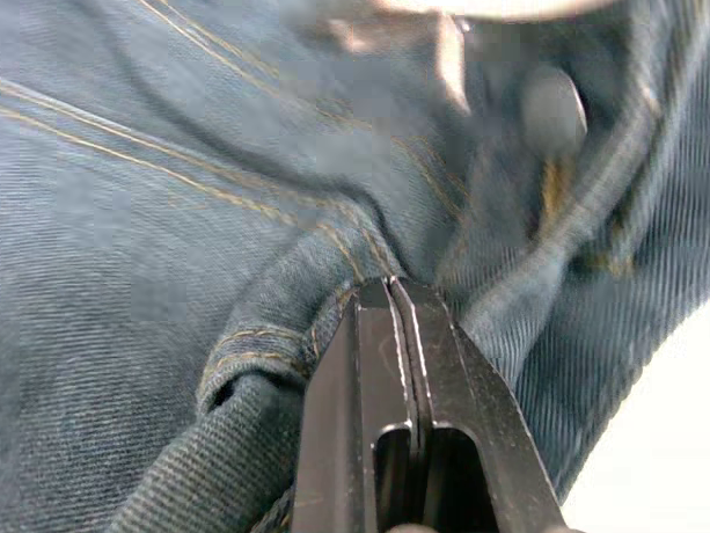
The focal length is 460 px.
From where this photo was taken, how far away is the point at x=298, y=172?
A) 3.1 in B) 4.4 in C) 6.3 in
B
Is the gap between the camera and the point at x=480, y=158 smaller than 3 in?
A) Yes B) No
B
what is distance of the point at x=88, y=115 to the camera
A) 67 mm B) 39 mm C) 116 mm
C
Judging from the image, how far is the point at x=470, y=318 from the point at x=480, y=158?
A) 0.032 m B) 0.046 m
B
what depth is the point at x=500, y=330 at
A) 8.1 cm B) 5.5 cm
A
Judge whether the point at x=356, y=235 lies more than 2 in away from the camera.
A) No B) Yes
B
